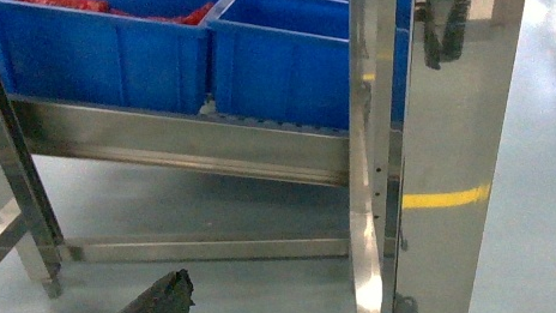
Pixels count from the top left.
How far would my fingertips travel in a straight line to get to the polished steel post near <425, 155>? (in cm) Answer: ~9.4 cm
